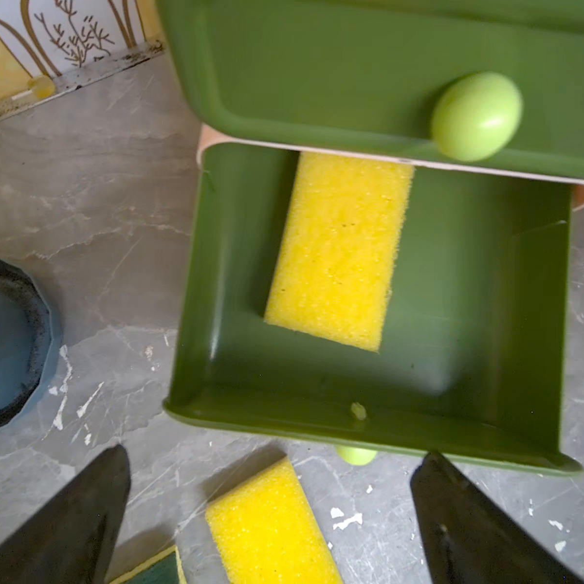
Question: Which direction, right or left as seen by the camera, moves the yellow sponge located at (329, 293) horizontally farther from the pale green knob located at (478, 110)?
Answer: Left

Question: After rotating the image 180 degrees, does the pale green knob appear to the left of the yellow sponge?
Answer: Yes

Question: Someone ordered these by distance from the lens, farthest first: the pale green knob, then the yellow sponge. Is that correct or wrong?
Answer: Wrong

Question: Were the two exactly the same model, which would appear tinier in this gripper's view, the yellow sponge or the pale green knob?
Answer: The yellow sponge

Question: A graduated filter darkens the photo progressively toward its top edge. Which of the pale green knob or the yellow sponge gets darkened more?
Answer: The pale green knob

